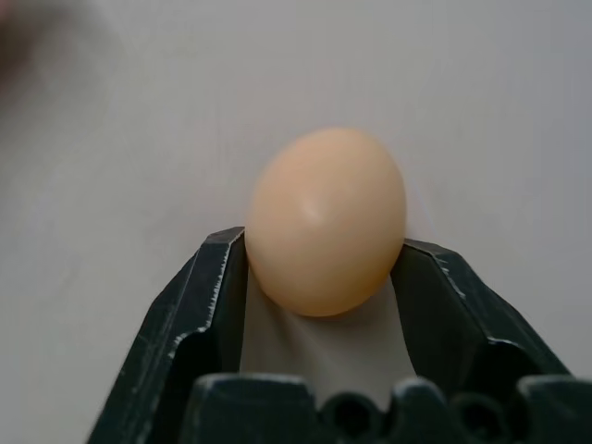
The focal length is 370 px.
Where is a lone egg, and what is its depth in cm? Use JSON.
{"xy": [325, 220], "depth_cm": 7.8}
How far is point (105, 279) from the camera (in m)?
0.10
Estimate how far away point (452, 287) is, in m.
0.07
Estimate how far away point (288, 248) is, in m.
0.08
